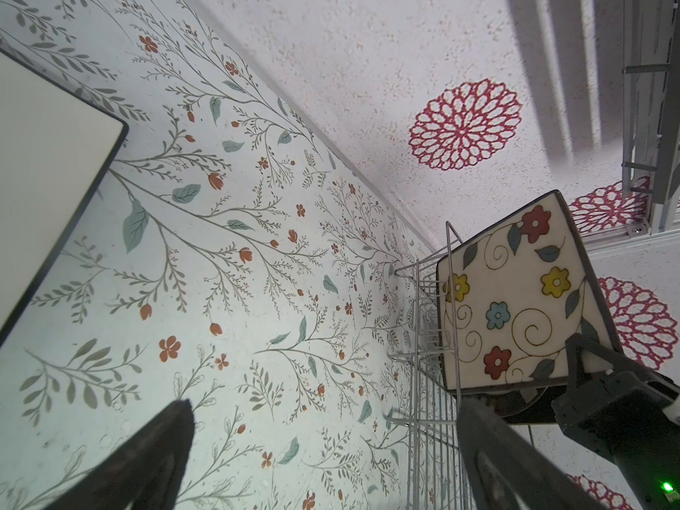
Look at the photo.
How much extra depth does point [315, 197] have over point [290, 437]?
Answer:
Around 12.3 centimeters, I think.
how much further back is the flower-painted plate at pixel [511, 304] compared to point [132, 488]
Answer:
It's 31.4 centimeters farther away.
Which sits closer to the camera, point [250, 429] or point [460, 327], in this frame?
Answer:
That would be point [250, 429].
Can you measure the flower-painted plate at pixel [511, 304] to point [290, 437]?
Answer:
My estimate is 30.4 centimeters.
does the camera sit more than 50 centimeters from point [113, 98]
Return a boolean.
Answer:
false
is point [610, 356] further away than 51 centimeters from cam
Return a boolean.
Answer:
false
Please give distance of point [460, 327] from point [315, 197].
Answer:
Best guess: 27.8 centimeters.
